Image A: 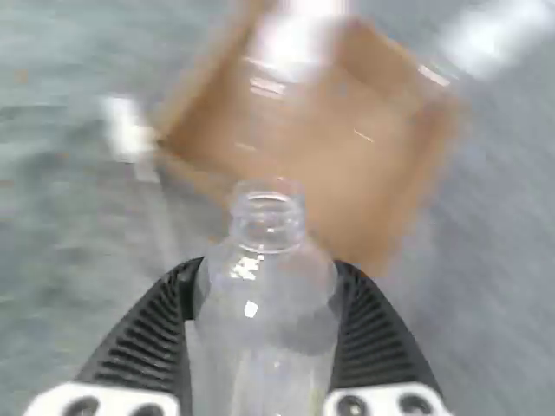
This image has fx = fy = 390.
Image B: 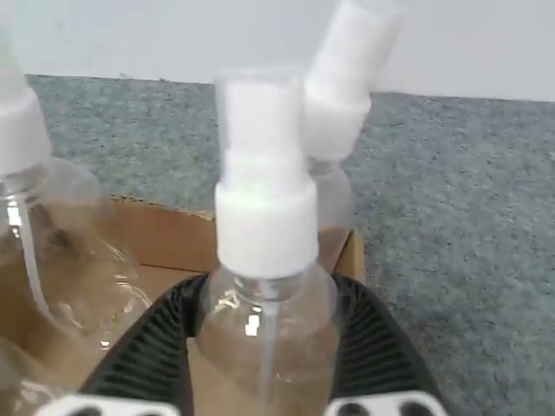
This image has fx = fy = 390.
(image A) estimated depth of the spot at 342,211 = 296 mm
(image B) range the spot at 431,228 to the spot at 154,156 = 234 mm
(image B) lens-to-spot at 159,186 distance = 322 mm
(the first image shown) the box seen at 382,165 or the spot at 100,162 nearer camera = the spot at 100,162
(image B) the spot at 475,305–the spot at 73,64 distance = 427 mm
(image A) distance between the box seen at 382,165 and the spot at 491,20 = 188 mm
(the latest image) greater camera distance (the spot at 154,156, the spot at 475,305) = the spot at 154,156
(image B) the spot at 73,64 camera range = 406 mm
